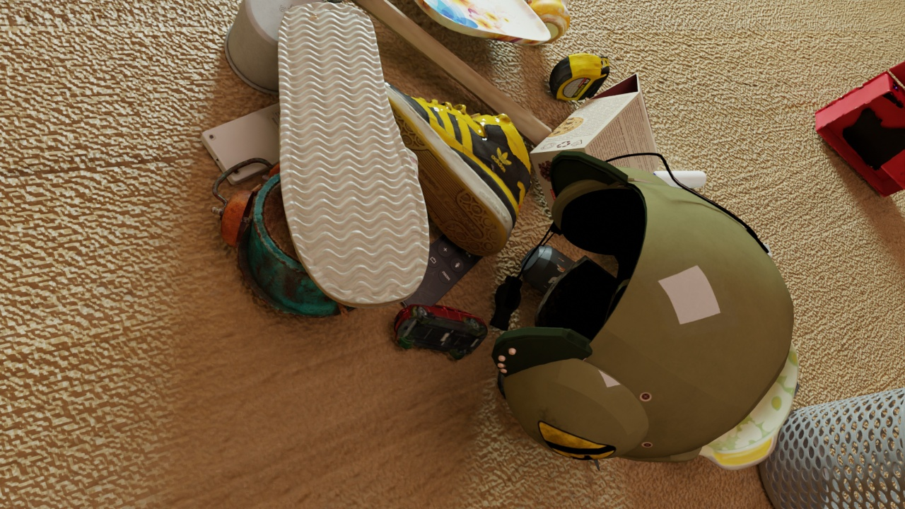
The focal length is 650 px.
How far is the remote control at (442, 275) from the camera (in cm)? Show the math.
Edges: (402, 305), (460, 247)
True size across the view ≈ 8.0 cm
Size in pixels = √((460 − 402)² + (305 − 247)²) = 82 px
Distance from the camera = focal length × true size / size in pixels = 650 × 8.0 / 82 = 63.4 cm
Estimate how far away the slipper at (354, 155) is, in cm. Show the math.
Edges: (315, 3), (373, 306)
True size across the view ≈ 24.3 cm
Size in pixels = √((373 − 315)² + (306 − 3)²) = 309 px
Distance from the camera = focal length × true size / size in pixels = 650 × 24.3 / 309 = 51.1 cm
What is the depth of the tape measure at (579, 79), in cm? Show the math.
Edges: (549, 77), (607, 76)
True size across the view ≈ 7.1 cm
Size in pixels = √((607 − 549)² + (77 − 76)²) = 58 px
Distance from the camera = focal length × true size / size in pixels = 650 × 7.1 / 58 = 79.6 cm
